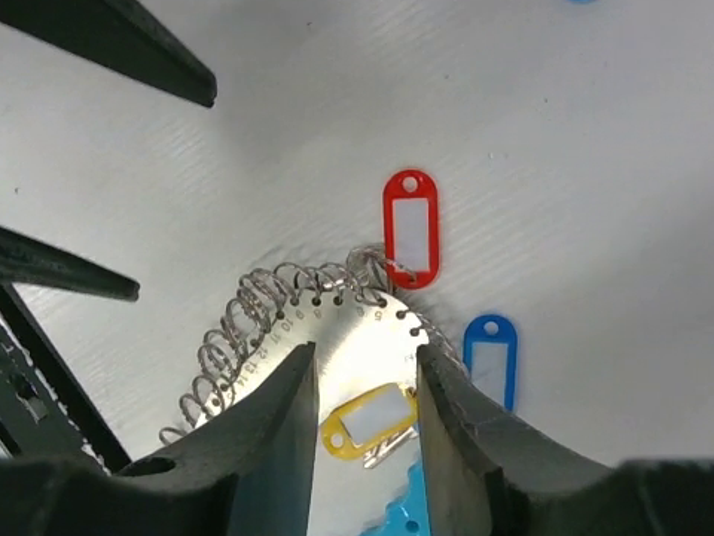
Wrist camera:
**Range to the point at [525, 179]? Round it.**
Roughly 9 inches from the viewpoint.

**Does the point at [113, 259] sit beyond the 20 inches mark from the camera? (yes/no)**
No.

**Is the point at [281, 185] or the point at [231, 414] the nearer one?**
The point at [231, 414] is nearer the lens.

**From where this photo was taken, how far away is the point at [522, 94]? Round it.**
Maybe 9 inches.

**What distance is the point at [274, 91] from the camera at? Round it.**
It's 9 inches away.

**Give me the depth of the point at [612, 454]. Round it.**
I'd say 9 inches.

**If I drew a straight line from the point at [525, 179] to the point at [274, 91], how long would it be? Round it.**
4 inches

